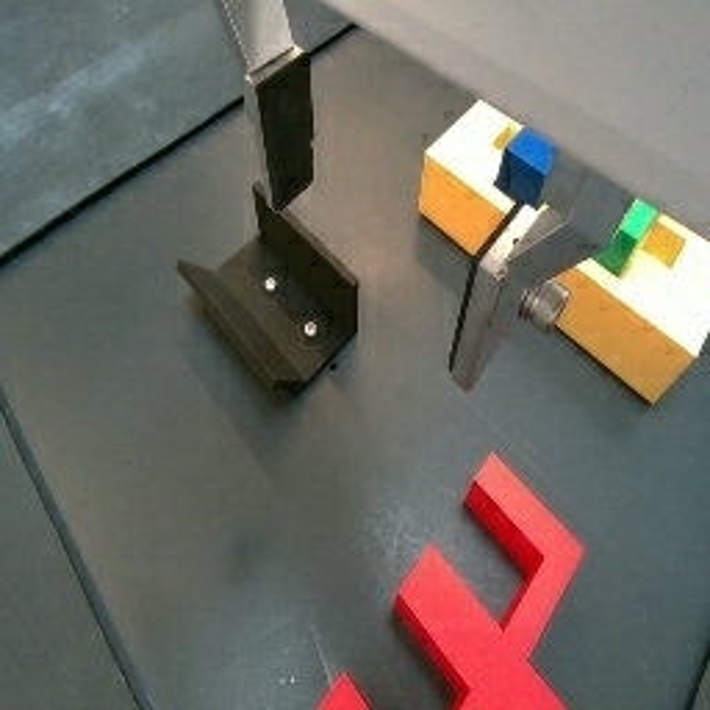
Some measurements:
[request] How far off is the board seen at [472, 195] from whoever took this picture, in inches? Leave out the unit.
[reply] 14.1
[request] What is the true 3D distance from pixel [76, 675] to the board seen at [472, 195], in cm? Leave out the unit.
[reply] 36.5
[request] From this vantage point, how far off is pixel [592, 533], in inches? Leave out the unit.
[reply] 11.4
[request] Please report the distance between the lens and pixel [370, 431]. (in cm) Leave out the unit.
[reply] 32.1
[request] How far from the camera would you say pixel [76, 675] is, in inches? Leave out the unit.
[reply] 9.3
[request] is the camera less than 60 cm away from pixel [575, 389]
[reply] yes
